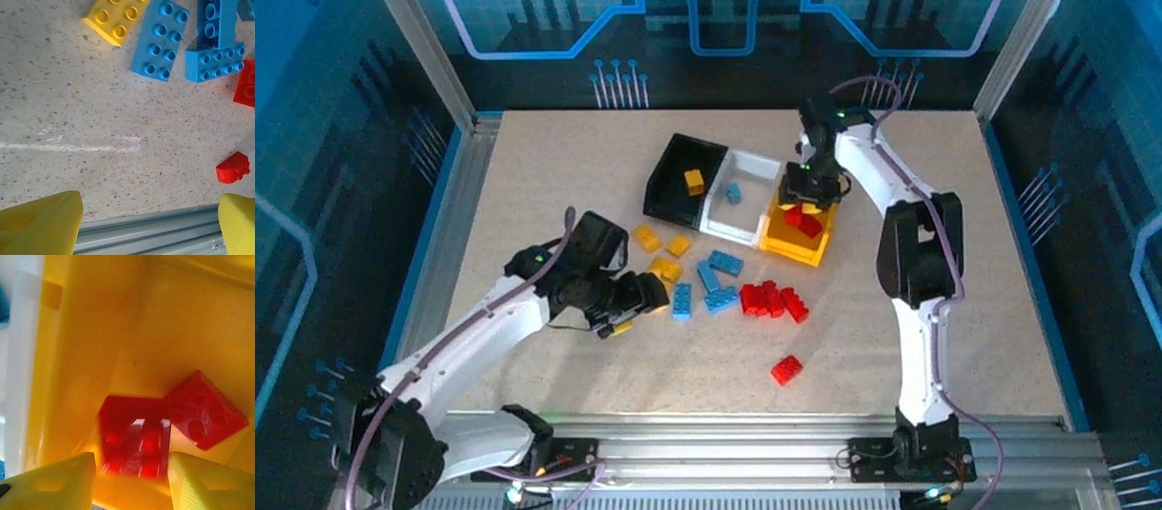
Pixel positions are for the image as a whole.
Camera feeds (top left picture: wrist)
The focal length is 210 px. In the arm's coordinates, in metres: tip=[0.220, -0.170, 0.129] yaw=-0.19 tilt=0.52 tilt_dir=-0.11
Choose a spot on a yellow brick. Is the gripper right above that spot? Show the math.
Yellow brick: pixel (112, 18)
Going straight down, the gripper lands at: (85, 117)
Offset right in the image: about 0.025 m
Offset up in the image: about 0.079 m
Image right, in the arm's axes = (cos(yaw), sin(yaw)) = (cos(-0.19), sin(-0.19)) = (0.982, -0.189)
Image up, in the arm's axes = (-sin(yaw), cos(yaw)) = (0.189, 0.982)
Move = offset right * image right + offset up * image up = 0.025 * (0.982, -0.189) + 0.079 * (0.189, 0.982) = (0.039, 0.073) m
New position = tip + move = (0.220, -0.170) + (0.039, 0.073) = (0.259, -0.097) m
Length of the move = sqrt(0.039^2 + 0.073^2) = 0.083 m
Lined up (within 0.02 m)? 0.083 >= 0.02, so no
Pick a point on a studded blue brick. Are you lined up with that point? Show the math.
Studded blue brick: pixel (160, 39)
Going straight down, the gripper lands at: (85, 117)
Offset right in the image: about 0.065 m
Offset up in the image: about 0.064 m
Image right, in the arm's axes = (cos(yaw), sin(yaw)) = (cos(-0.19), sin(-0.19)) = (0.982, -0.189)
Image up, in the arm's axes = (-sin(yaw), cos(yaw)) = (0.189, 0.982)
Move = offset right * image right + offset up * image up = 0.065 * (0.982, -0.189) + 0.064 * (0.189, 0.982) = (0.076, 0.051) m
New position = tip + move = (0.220, -0.170) + (0.076, 0.051) = (0.296, -0.119) m
Length of the move = sqrt(0.076^2 + 0.051^2) = 0.092 m
Lined up (within 0.02 m)? 0.092 >= 0.02, so no
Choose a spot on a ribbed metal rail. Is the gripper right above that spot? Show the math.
Ribbed metal rail: pixel (152, 228)
Going straight down, the gripper lands at: (85, 117)
Offset right in the image: about 0.071 m
Offset up in the image: about -0.190 m
Image right, in the arm's axes = (cos(yaw), sin(yaw)) = (cos(-0.19), sin(-0.19)) = (0.982, -0.189)
Image up, in the arm's axes = (-sin(yaw), cos(yaw)) = (0.189, 0.982)
Move = offset right * image right + offset up * image up = 0.071 * (0.982, -0.189) + (-0.190) * (0.189, 0.982) = (0.034, -0.200) m
New position = tip + move = (0.220, -0.170) + (0.034, -0.200) = (0.254, -0.370) m
Length of the move = sqrt(0.034^2 + (-0.200)^2) = 0.203 m
Lined up (within 0.02 m)? 0.203 >= 0.02, so no
